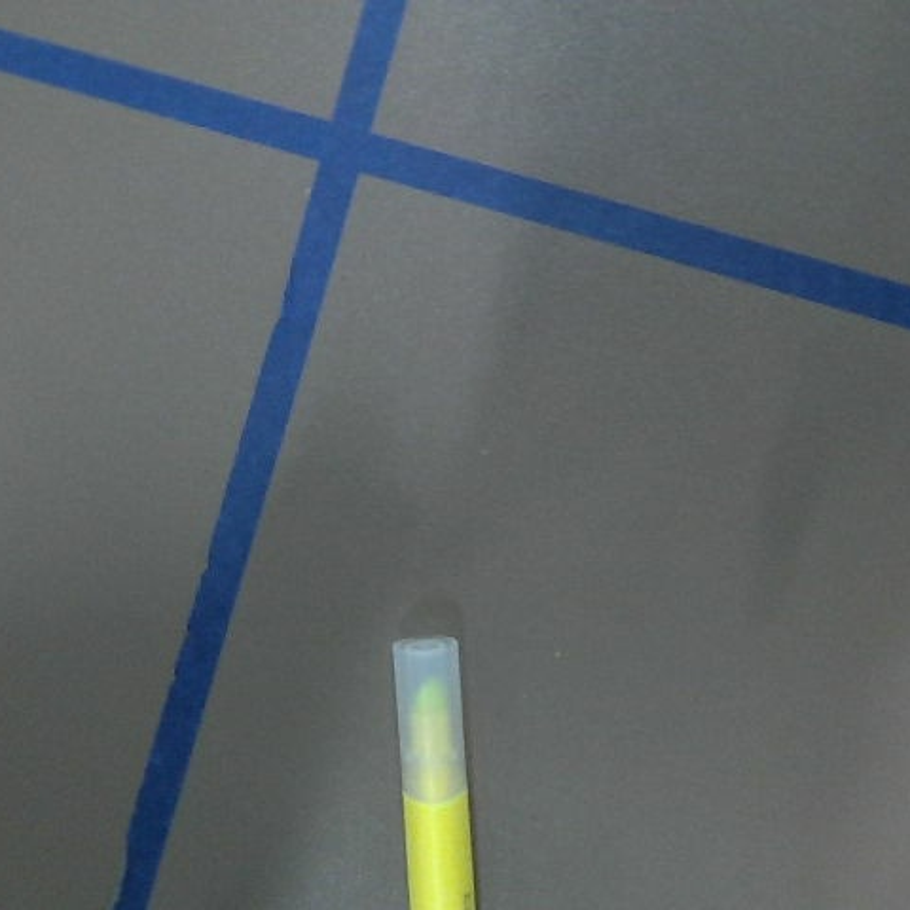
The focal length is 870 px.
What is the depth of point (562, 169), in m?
0.213
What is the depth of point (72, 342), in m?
0.217
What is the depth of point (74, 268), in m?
0.217
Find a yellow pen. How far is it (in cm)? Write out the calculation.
Location: (436, 797)
Edges: (403, 775), (465, 772)
Apparent size = sqrt((465 - 403)^2 + (775 - 772)^2) = 62 px
Actual size: about 1.5 cm
Distance from the camera = focal length * actual size / apparent size = 870 * 1.5 / 62 = 21.0 cm
